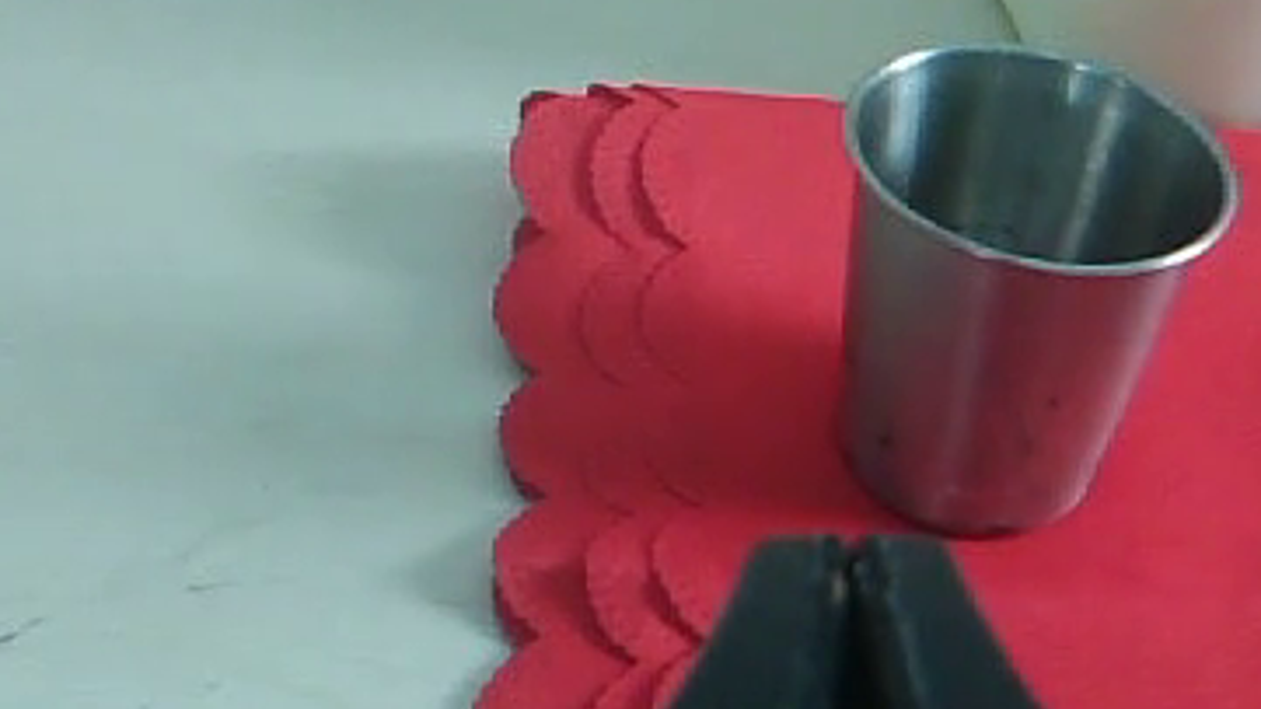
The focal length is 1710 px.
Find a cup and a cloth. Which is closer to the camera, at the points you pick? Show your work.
Cup: at (1028, 284), depth ≈ 29.8 cm
Cloth: at (679, 371), depth ≈ 37.8 cm
Compare the depths: 29.8 < 37.8
Answer: cup
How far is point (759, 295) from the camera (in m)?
0.396
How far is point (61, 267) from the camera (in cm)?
38.7
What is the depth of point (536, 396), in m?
0.369
